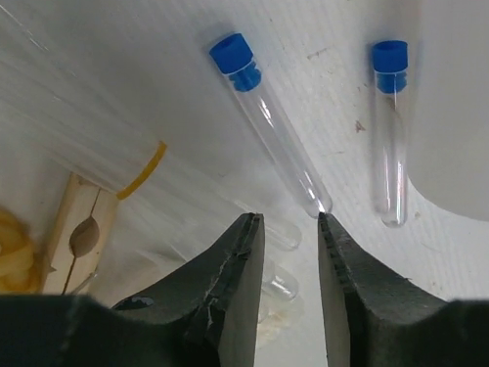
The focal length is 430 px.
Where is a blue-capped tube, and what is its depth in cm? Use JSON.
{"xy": [232, 55], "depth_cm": 14.1}
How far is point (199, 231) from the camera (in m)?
0.181
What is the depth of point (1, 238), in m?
0.148
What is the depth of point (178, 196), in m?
0.170
